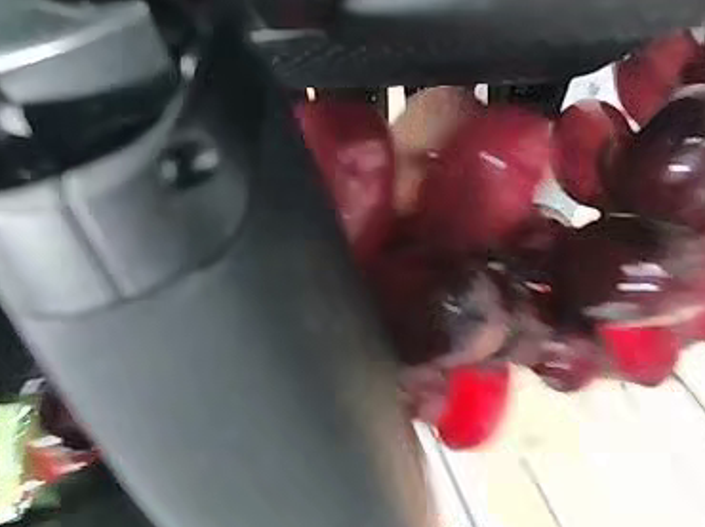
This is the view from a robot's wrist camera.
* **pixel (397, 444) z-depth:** 8.1 centimeters
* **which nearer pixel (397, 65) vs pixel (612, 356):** Pixel (397, 65)
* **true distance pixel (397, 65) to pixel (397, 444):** 5.2 centimeters
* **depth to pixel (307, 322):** 6.3 centimeters
